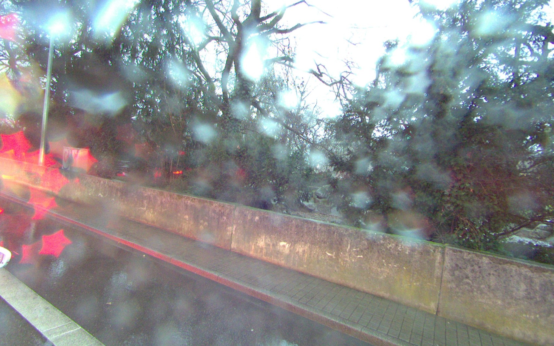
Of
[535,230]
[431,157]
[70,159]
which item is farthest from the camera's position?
[70,159]

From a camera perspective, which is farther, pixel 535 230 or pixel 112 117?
pixel 112 117

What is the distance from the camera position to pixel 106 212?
7.17m

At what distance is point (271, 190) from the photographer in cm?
609

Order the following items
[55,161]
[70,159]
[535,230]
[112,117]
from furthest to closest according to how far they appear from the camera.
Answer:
[55,161], [70,159], [112,117], [535,230]

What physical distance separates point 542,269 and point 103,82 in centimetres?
1176

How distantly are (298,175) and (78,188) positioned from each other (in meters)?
6.31

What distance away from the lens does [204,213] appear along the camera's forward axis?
214 inches

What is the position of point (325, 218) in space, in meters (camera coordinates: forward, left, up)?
(17.02, -2.82, -2.19)

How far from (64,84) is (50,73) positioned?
54.1 inches

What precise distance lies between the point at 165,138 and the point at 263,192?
13.2ft

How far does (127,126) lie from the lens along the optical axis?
34.2 feet

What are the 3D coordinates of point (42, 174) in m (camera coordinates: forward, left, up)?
(9.26, 7.67, 0.20)

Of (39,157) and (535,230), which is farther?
(39,157)

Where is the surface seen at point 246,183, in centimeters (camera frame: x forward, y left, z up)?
(619, 70, -5)

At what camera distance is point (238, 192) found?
634 cm

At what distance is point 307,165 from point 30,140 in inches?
587

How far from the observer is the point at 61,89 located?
12.7 metres

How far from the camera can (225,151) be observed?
6.44 meters

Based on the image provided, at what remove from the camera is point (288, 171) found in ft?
20.2

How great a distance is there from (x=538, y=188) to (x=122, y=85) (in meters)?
9.76

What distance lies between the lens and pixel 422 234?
532cm

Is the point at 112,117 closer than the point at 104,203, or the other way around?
the point at 104,203
